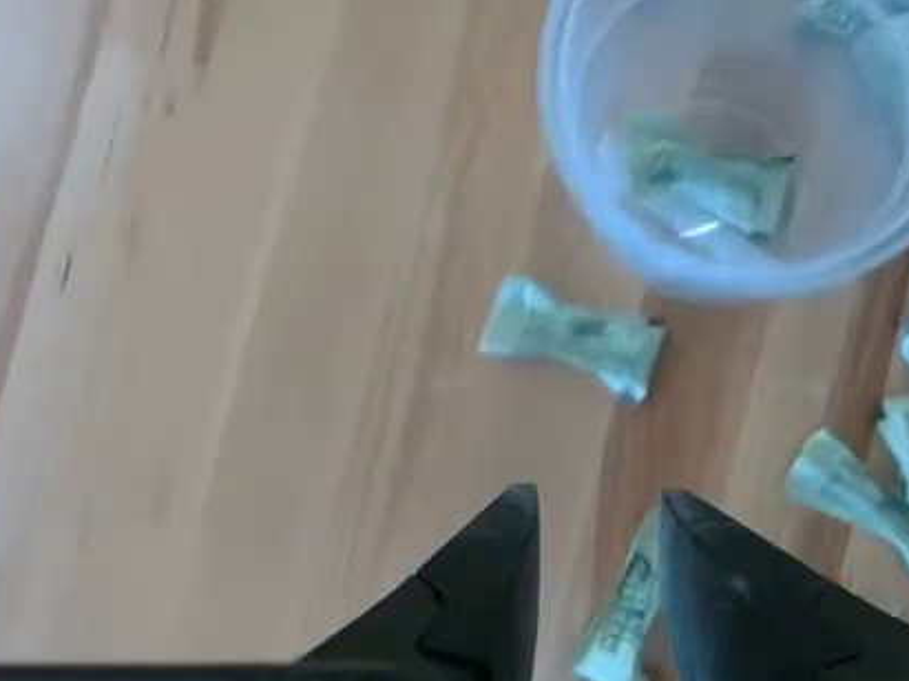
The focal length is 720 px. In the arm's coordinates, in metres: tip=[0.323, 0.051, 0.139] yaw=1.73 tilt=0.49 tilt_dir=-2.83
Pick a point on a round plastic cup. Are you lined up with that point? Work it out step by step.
Round plastic cup: at (870, 100)
Where the gripper would land: (606, 511)
Error right in the picture ~ 0.095 m
Error up in the picture ~ 0.143 m
Picture right, in the arm's axes = (cos(yaw), sin(yaw)) = (cos(1.73), sin(1.73)) = (-0.159, 0.987)
Picture up, in the arm's axes = (-sin(yaw), cos(yaw)) = (-0.987, -0.159)
Move = error right * picture right + error up * picture up = 0.095 * (-0.159, 0.987) + 0.143 * (-0.987, -0.159) = (-0.156, 0.071) m
Target = tip + move = (0.323, 0.051) + (-0.156, 0.071) = (0.167, 0.122) m
Distance to move = sqrt((-0.156)**2 + 0.071**2) = 0.171 m
Lined up (within 0.02 m)? 0.171 >= 0.02, so no
